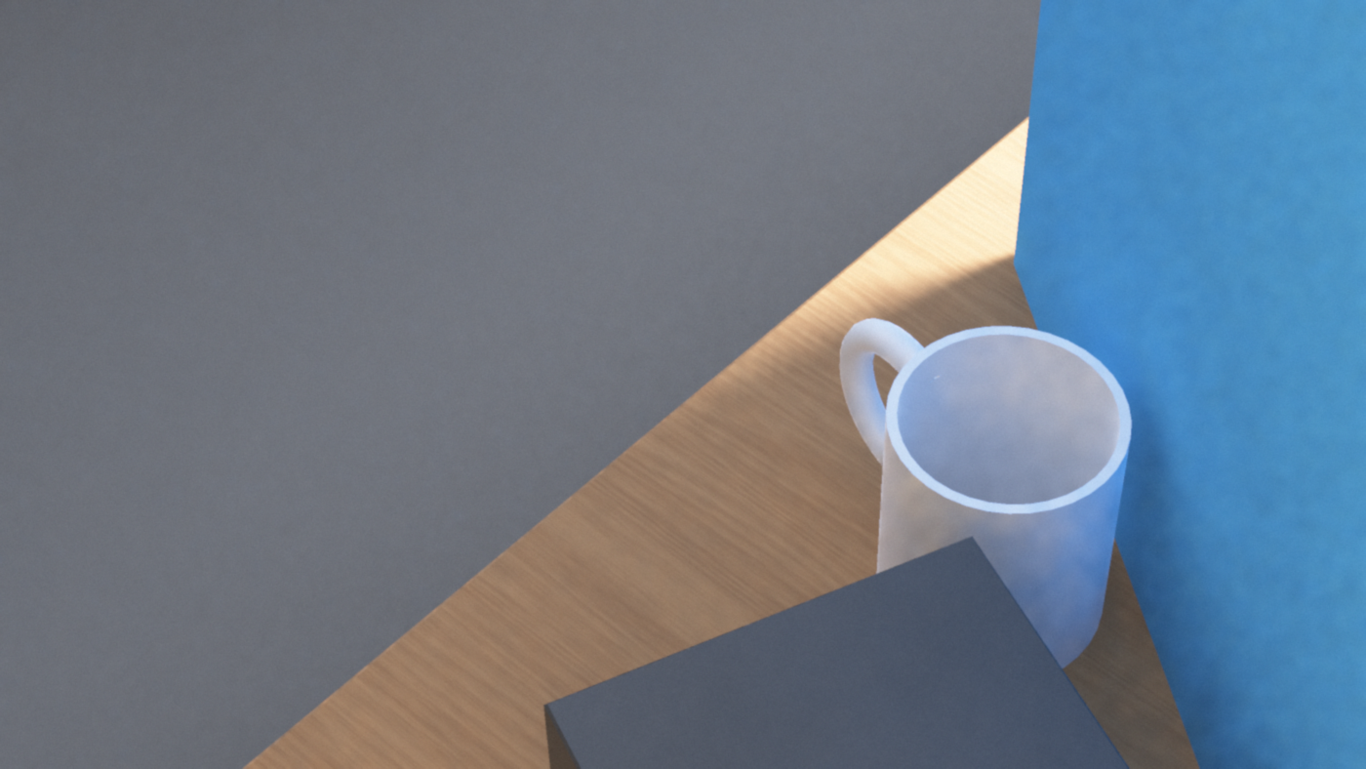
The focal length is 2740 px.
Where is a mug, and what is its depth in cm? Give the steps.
Location: (998, 449)
Edge pixels: (882, 471), (1119, 510)
Span in pixels = √((1119 - 882)² + (510 - 471)²) = 240 px
Physical span ≈ 6.5 cm
Depth = focal length · physical span / span in pixels = 2740 · 6.5 / 240 = 74.2 cm
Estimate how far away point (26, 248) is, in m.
1.774
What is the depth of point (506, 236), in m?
1.772
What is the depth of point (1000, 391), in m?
0.782
